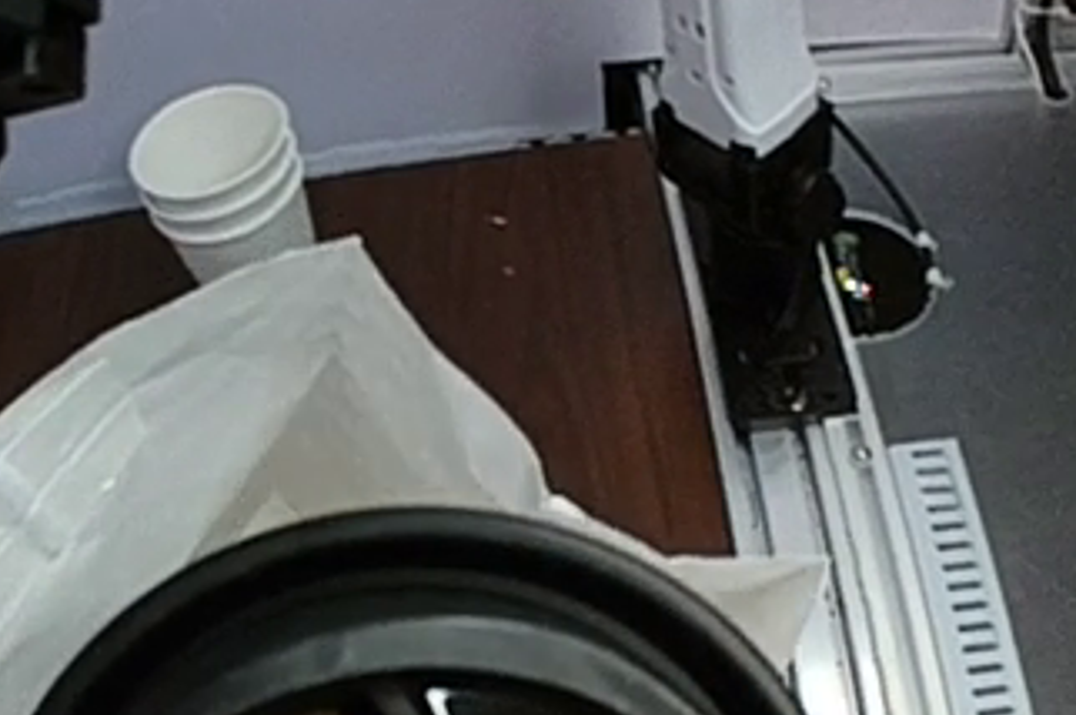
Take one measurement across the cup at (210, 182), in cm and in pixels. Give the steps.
Physical size ≈ 8.3 cm
Edge pixels: (146, 205), (297, 153)
Size in the image = √((297 − 146)² + (205 − 153)²) = 160 px
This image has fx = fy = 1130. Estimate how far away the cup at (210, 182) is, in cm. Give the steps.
Depth = focal length × physical size ÷ size in the image = 1130 × 8.3 ÷ 160 = 58.6 cm
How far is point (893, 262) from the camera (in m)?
0.615
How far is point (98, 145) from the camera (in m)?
0.814
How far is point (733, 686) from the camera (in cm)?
9.9
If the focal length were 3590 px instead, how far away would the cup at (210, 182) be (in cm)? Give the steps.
Depth = focal length × physical size ÷ size in the image = 3590 × 8.3 ÷ 160 = 186.2 cm
